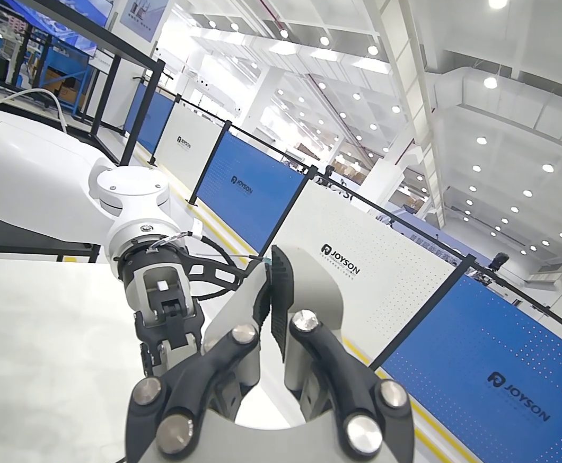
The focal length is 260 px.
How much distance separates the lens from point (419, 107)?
3.001 metres

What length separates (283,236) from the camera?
158.0cm

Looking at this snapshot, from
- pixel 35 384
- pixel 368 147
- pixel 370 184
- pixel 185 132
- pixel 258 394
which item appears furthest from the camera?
pixel 368 147

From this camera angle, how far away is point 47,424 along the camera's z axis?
0.293 metres

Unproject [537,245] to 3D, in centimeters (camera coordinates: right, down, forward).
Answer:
(465.9, 24.3, 439.1)

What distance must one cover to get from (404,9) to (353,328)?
2.709m

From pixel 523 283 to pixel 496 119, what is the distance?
333.0cm

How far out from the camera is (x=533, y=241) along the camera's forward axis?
437.2 centimetres

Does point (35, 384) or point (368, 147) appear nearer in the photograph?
point (35, 384)

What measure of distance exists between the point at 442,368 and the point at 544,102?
2.793 m

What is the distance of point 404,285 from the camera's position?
132.1 cm

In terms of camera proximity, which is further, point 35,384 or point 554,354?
point 554,354

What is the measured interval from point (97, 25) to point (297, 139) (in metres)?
4.458

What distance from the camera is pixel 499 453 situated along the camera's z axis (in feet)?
3.856

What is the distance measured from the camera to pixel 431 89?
2.995 metres

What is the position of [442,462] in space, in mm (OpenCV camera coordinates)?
(947, 1356, 1382)

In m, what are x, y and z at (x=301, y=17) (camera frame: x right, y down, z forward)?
(0.224, -2.346, 2.738)

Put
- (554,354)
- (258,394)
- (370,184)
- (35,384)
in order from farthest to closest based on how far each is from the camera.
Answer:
(370,184), (554,354), (258,394), (35,384)

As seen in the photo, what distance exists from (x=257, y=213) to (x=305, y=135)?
11.912 feet

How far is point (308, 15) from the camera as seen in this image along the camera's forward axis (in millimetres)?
2684

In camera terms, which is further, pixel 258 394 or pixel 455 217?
pixel 455 217

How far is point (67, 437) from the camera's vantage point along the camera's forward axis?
294 millimetres

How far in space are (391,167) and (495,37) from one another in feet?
5.419
